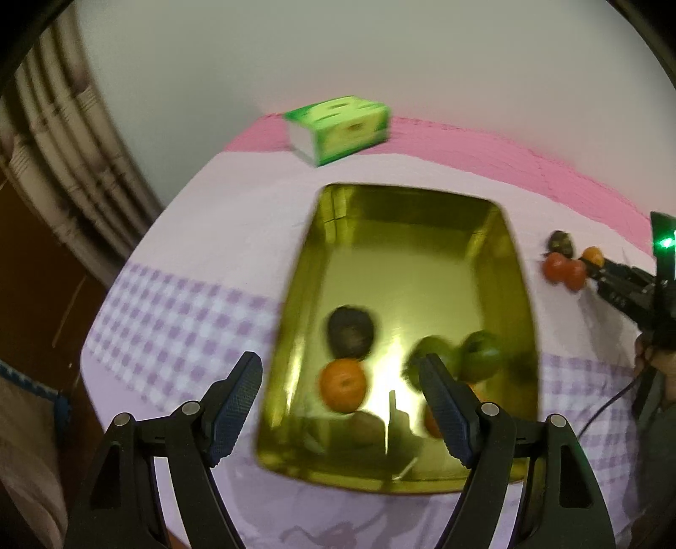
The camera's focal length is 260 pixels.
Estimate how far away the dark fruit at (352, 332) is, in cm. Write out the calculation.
True size: about 3.4 cm
Edge pixels: (325, 331), (375, 333)
Size in the image = sqrt((375 - 325)^2 + (333 - 331)^2) = 50 px
Depth = focal length * true size / size in the image = 260 * 3.4 / 50 = 17.7 cm
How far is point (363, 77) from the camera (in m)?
0.353
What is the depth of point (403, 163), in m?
0.316
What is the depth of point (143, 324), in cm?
21.9
